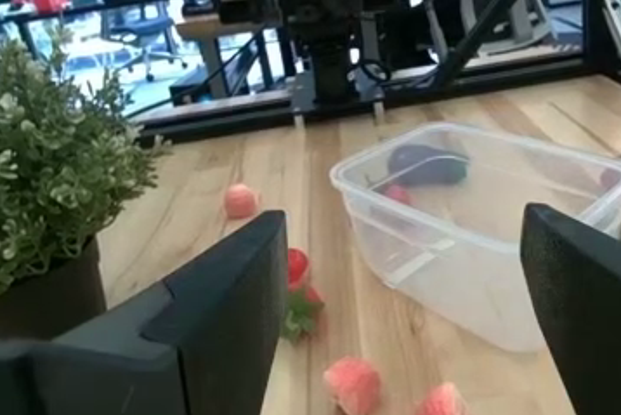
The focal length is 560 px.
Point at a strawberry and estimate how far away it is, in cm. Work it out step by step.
Position in the image: (352, 381)
Edges: (338, 360), (372, 411)
Size in pixels = sqrt((372 - 338)**2 + (411 - 360)**2) = 61 px
True size ~ 3.1 cm
Depth = focal length * true size / size in pixels = 560 * 3.1 / 61 = 28.5 cm
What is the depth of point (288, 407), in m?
0.312
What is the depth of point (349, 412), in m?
0.290
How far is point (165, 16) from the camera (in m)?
3.466
